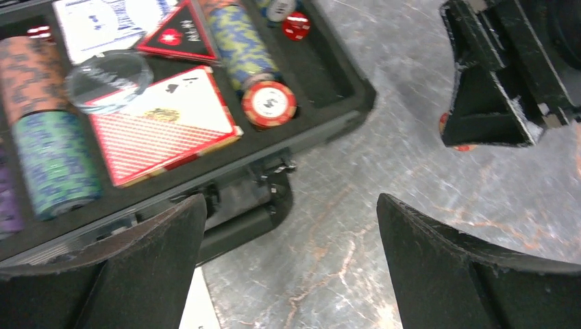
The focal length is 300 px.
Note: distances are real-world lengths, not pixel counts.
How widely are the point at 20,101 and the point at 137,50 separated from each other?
3.33 inches

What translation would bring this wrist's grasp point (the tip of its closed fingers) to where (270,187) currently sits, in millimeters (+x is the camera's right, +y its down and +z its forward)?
(-18, -1, 84)

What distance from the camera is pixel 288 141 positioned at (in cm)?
22.7

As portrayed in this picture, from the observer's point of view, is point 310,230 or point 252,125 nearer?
point 252,125

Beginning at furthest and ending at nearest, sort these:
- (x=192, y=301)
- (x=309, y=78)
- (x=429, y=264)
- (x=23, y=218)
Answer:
(x=309, y=78) → (x=192, y=301) → (x=23, y=218) → (x=429, y=264)

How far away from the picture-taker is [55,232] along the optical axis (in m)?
0.193

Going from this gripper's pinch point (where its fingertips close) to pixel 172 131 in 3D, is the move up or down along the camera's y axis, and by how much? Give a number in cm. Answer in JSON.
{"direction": "up", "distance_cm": 4.3}

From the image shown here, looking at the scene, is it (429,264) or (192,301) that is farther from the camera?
(192,301)

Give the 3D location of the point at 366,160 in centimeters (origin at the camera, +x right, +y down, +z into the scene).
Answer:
(7.0, -0.5, 29.2)

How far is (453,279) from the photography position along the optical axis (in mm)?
79

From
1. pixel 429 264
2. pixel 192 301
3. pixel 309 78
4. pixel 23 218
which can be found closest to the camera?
pixel 429 264

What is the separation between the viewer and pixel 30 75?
0.209m

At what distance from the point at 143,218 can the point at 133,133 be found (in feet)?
0.204

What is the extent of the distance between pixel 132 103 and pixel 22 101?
70mm

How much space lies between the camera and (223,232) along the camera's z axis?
0.777 feet

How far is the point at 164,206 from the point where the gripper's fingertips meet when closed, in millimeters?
114

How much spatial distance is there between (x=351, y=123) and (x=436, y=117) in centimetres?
11.9

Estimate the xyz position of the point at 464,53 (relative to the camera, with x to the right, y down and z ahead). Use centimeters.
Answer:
(10.4, -6.9, 18.2)

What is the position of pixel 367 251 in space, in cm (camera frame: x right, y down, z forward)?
(6.5, 7.8, 26.8)

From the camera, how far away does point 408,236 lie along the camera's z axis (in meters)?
0.110

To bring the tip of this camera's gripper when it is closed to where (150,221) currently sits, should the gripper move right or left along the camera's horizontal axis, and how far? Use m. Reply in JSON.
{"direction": "left", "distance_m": 0.050}

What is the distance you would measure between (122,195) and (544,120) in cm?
26.7

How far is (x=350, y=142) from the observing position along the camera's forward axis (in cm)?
29.6

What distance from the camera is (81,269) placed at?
0.063 meters

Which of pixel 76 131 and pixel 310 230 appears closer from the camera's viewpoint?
pixel 76 131

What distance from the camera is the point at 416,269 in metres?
0.103

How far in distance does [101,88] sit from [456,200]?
0.322 meters
